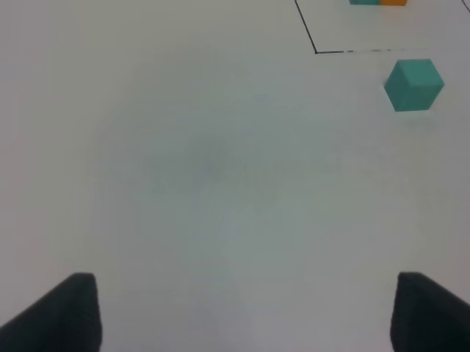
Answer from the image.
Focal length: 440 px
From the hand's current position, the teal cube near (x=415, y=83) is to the right.
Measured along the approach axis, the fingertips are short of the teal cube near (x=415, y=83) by 367 millimetres.
